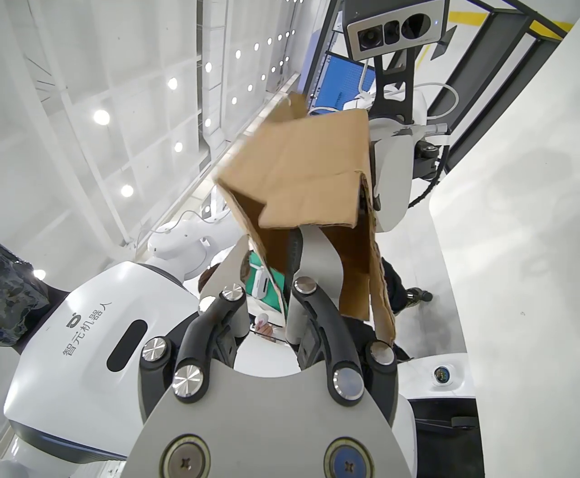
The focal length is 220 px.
The estimated depth of the spot at 486,426 from the camera is 224mm.
Along the camera's viewing axis, the spot at 79,392 is 255mm out.
Of the spot at 100,460 and the spot at 442,21, the shallower in depth is the spot at 442,21.
Relative to the spot at 500,313, the spot at 424,214 is further back by 1223mm.
